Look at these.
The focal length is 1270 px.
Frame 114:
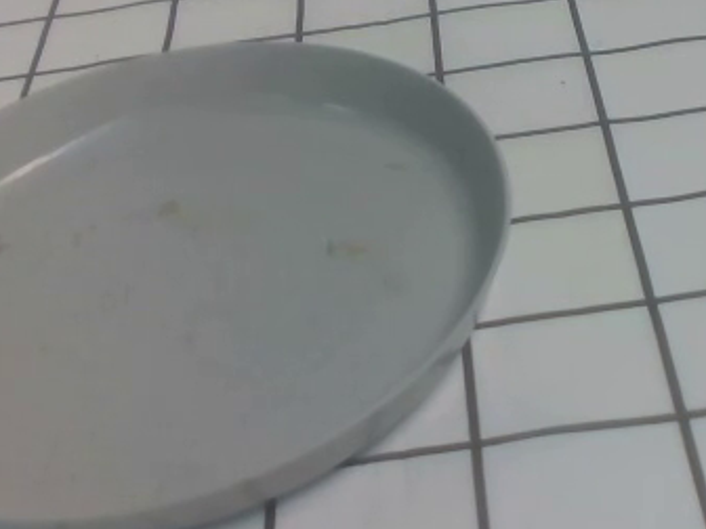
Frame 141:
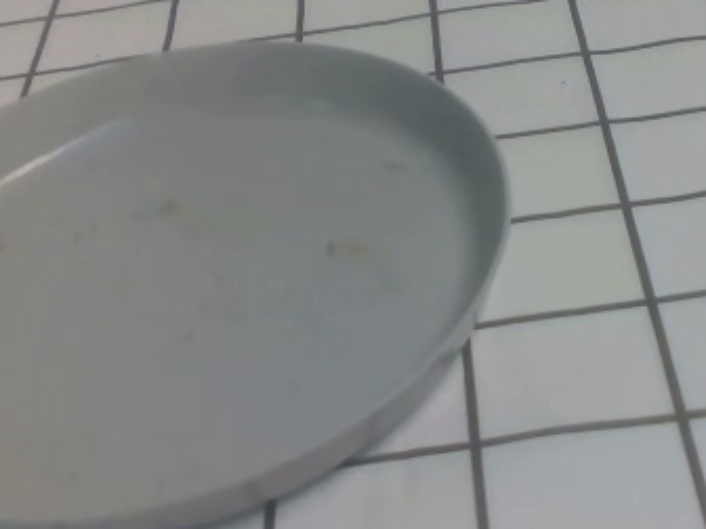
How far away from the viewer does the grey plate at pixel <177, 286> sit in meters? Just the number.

0.365

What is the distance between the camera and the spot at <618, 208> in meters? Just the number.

0.359

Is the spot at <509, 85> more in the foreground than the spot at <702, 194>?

No.

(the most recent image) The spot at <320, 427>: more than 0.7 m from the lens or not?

No.

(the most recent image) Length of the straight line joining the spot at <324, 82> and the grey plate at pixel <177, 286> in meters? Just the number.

0.096

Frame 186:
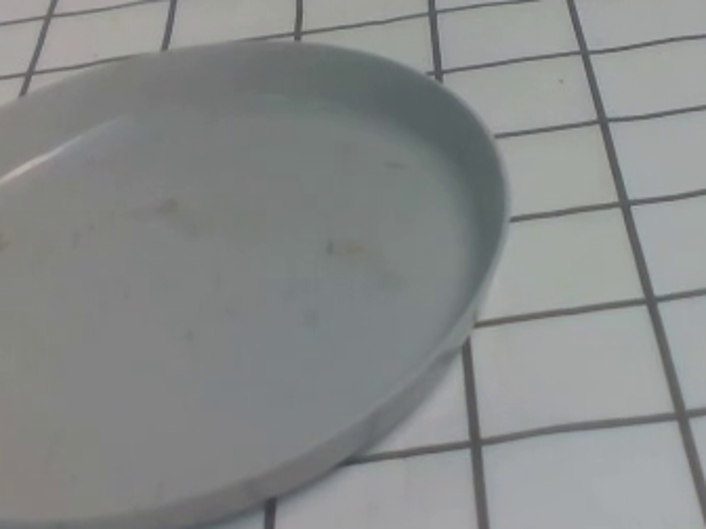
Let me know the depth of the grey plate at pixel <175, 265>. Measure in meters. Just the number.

0.372

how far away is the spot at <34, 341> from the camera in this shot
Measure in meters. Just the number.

0.357

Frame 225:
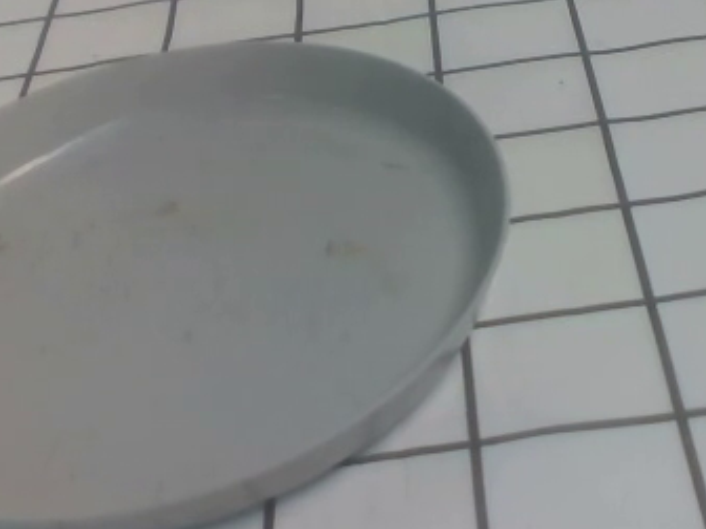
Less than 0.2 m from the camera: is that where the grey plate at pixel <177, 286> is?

No.

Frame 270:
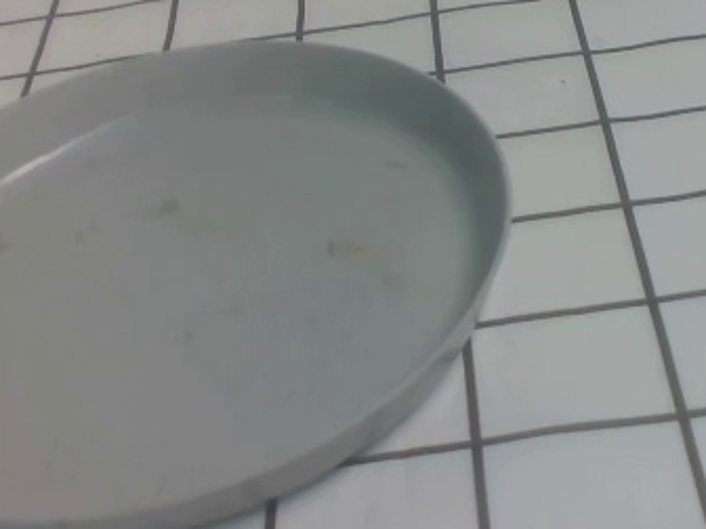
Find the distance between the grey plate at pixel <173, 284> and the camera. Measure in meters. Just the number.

0.366

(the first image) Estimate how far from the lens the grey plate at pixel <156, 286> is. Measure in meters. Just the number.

0.367

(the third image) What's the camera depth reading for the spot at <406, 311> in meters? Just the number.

0.339

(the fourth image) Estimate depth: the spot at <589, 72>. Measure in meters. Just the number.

0.417

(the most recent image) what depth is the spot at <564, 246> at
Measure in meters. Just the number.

0.350

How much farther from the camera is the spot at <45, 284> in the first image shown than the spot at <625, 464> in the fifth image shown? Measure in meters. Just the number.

0.089

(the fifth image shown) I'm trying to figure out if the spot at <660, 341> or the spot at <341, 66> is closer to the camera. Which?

spot at <660, 341>

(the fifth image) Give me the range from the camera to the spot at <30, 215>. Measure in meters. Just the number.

0.403

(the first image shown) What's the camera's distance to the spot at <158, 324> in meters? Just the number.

0.354

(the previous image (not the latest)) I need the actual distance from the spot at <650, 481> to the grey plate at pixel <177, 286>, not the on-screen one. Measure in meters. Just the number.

0.149

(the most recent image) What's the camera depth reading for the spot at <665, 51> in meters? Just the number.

0.417

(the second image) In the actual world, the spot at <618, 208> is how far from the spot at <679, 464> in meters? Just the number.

0.097

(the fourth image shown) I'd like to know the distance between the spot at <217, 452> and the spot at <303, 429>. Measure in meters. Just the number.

0.021

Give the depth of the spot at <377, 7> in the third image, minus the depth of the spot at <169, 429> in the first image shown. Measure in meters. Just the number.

0.152

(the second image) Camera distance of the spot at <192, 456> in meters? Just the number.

0.313

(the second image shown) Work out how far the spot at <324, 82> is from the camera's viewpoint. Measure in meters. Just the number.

0.423

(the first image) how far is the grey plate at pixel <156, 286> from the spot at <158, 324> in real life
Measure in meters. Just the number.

0.017

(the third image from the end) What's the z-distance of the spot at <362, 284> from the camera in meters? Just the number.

0.351

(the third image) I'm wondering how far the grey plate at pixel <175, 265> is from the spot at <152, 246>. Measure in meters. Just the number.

0.013

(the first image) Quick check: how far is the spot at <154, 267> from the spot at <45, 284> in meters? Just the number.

0.031

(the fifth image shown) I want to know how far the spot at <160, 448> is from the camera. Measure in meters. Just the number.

0.317

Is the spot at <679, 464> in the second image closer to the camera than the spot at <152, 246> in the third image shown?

Yes.

